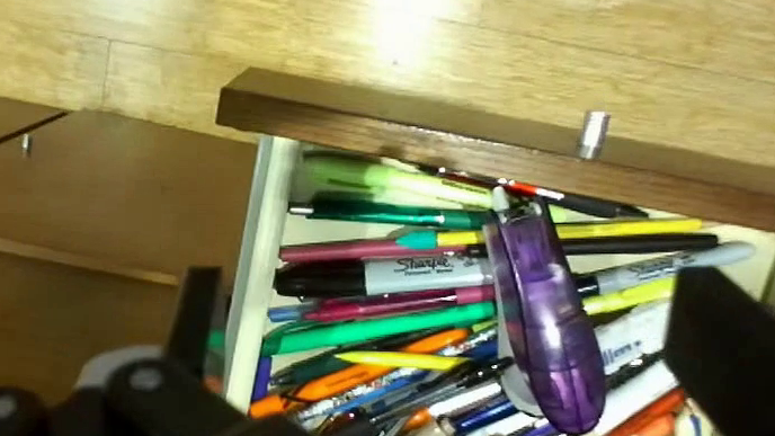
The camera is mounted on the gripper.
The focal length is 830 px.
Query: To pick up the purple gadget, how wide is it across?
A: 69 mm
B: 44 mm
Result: B
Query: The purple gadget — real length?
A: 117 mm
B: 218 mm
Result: A
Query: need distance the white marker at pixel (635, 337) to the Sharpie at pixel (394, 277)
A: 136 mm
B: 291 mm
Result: A
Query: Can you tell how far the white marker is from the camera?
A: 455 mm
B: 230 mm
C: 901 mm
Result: A
